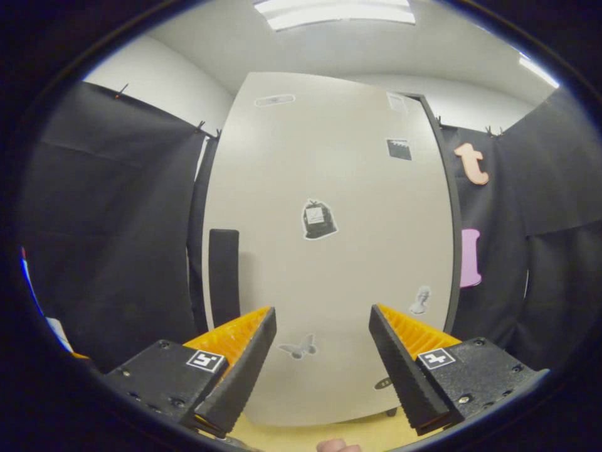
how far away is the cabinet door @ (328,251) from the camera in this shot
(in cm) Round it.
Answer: roughly 23 cm
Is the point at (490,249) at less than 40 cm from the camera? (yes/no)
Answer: no
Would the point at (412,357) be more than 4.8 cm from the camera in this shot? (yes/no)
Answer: yes
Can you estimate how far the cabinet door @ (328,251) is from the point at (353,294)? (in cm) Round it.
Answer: roughly 7 cm
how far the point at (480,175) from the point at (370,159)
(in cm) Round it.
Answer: roughly 89 cm
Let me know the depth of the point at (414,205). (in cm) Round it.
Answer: roughly 25 cm
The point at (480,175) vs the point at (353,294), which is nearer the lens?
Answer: the point at (353,294)
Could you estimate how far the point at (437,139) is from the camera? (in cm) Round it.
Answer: roughly 27 cm
